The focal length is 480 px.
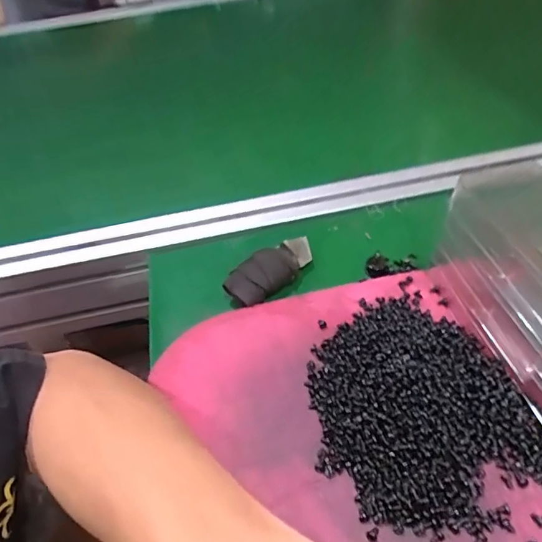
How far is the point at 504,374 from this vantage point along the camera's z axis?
0.260 metres

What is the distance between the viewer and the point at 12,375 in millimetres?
257

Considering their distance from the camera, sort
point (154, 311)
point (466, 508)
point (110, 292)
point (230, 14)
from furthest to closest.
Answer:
point (230, 14)
point (110, 292)
point (154, 311)
point (466, 508)

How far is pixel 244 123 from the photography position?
112.4cm

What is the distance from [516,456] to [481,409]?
2.7 centimetres

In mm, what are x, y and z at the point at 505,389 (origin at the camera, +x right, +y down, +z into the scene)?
(125, 63, 255)

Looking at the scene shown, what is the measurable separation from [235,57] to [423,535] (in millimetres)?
908

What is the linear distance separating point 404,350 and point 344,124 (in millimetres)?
1001

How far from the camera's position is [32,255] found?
1.322 ft

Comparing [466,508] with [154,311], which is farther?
[154,311]

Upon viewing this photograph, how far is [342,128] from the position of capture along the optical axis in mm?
1188

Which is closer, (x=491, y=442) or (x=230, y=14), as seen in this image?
(x=491, y=442)

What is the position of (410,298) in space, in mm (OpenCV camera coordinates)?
(92, 18, 317)

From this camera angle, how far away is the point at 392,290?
0.324 m

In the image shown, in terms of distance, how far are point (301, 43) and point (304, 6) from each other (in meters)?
0.097

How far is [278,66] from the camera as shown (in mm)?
1045

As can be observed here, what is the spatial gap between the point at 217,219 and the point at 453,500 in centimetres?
27.8

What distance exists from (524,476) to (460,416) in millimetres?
39

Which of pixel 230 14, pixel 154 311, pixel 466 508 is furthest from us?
pixel 230 14

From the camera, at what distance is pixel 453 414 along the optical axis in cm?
25.0

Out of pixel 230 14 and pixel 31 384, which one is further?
pixel 230 14

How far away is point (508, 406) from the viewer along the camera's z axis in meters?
0.250

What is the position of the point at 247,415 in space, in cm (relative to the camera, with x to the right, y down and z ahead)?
(-1.4, 8.3, 27.3)
